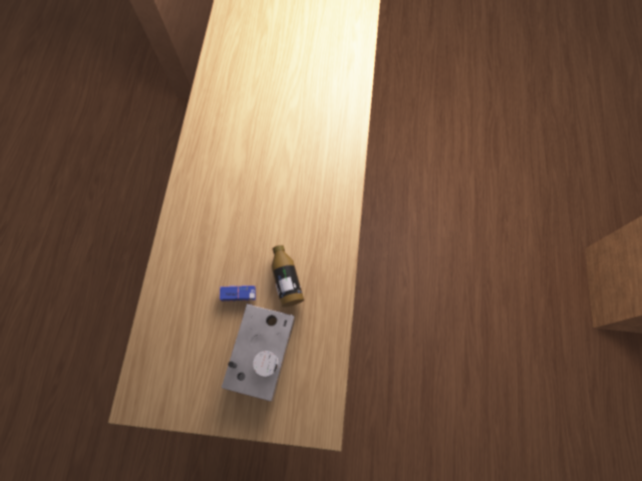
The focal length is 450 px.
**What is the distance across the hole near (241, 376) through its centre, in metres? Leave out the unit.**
0.019

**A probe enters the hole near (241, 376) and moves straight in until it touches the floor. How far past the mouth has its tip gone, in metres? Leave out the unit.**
0.030

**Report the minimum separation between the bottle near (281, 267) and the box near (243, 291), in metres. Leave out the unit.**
0.050

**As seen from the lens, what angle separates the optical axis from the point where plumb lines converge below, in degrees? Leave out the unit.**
20

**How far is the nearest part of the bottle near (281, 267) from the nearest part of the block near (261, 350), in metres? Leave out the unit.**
0.017

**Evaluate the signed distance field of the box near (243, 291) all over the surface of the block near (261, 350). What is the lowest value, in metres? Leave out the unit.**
0.018

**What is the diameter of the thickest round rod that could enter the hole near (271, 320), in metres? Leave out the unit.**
0.026

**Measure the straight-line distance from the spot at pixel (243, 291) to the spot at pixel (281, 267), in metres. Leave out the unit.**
0.110

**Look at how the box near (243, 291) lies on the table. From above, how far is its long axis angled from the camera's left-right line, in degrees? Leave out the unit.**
2

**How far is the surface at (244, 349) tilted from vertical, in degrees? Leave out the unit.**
90

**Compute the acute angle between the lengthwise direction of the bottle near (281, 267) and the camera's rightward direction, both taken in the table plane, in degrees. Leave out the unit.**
74

